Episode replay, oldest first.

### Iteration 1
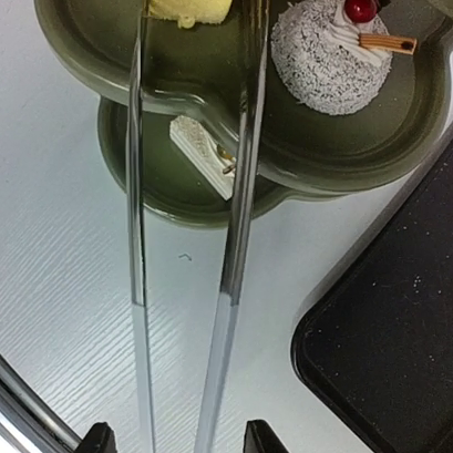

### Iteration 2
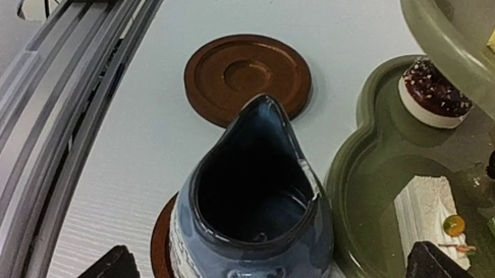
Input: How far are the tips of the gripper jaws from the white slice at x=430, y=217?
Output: 13.7 centimeters.
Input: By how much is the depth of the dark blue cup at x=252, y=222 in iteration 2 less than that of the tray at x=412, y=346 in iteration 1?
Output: 8.5 centimeters.
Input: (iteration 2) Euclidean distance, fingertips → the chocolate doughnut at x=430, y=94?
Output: 22.4 centimeters.
